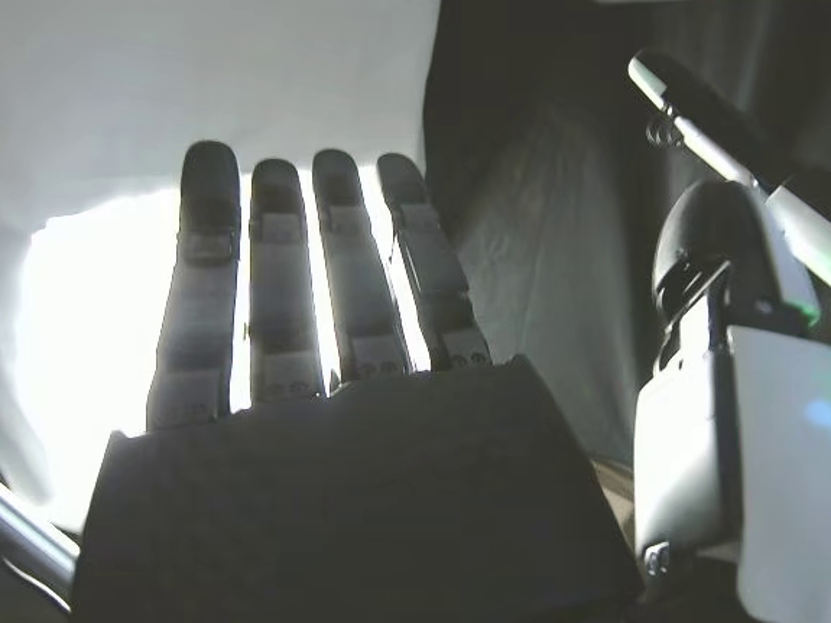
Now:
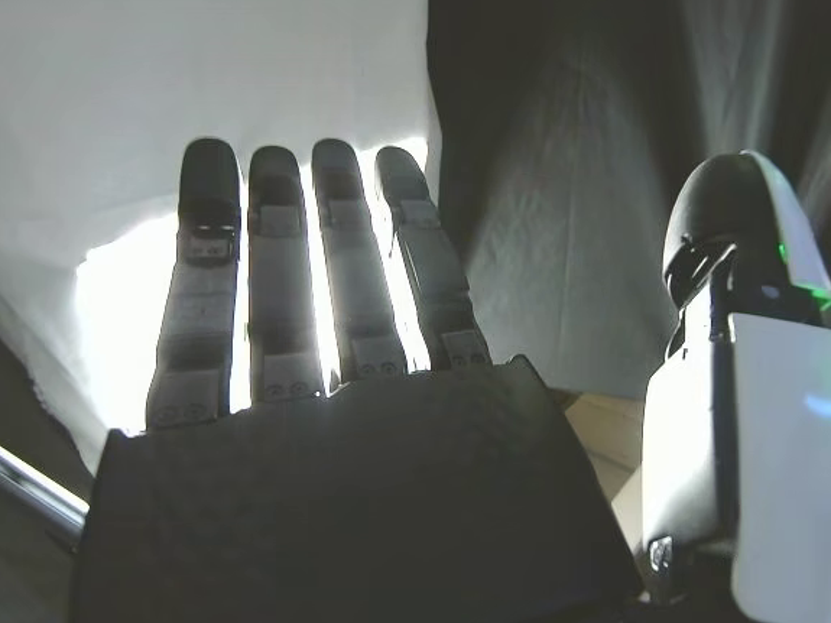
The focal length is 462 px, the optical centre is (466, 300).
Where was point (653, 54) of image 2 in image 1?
[632, 125]
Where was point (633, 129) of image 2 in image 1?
[605, 190]
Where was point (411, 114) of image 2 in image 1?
[404, 139]
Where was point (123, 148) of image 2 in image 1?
[110, 121]
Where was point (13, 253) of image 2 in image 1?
out of view
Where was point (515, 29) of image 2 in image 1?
[508, 82]
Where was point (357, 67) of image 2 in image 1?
[357, 88]
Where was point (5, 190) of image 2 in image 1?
out of view
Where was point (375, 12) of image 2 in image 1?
[382, 41]
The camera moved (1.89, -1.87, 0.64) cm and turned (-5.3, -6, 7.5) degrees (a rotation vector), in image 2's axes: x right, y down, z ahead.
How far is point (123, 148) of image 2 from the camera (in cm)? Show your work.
In image 1: (110, 121)
Lens distortion: too large to triangulate
Estimated depth: about 42.9 cm
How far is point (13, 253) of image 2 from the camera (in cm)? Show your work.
In image 1: out of view, so can't triangulate
Estimated depth: about 40.8 cm
